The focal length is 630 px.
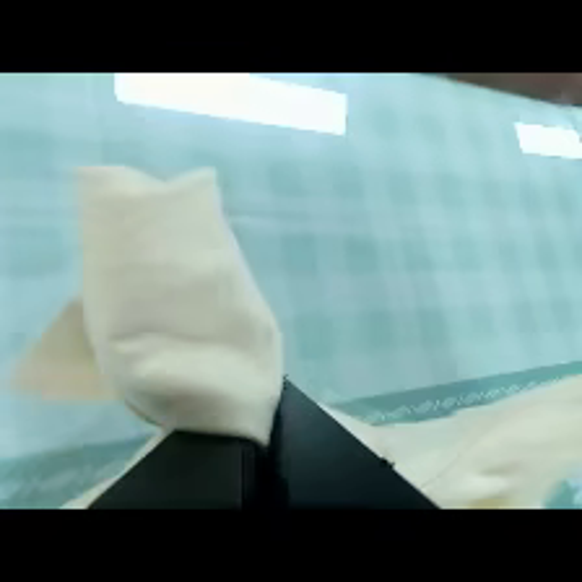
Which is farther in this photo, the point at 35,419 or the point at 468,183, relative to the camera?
the point at 468,183

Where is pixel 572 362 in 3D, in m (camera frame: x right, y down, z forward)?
(0.361, 0.074, 0.747)

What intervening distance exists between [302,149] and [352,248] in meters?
0.110

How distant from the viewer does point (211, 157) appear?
563mm

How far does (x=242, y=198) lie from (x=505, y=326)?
34.0 centimetres

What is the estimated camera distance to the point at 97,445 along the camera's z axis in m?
0.427

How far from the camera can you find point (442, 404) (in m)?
0.615

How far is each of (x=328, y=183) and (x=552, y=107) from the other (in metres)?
0.469

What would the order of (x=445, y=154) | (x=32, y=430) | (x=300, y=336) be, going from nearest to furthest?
(x=32, y=430) → (x=300, y=336) → (x=445, y=154)

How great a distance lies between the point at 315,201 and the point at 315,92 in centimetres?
12.8

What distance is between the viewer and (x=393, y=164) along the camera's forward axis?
2.254 ft

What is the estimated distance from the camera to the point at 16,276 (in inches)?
17.31

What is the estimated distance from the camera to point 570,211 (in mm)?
844

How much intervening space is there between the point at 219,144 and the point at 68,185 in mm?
150

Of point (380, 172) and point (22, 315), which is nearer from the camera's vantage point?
point (22, 315)

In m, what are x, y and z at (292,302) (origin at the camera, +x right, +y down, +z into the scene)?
(0.019, 0.001, 0.558)

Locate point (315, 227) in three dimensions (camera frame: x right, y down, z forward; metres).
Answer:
(0.043, -0.071, 0.605)

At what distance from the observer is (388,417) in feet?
1.880

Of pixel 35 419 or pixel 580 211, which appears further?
pixel 580 211

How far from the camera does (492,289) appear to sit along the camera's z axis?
27.94 inches

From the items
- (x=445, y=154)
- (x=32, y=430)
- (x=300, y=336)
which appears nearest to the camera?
(x=32, y=430)

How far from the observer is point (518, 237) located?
0.766 metres

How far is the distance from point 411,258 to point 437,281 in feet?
0.130
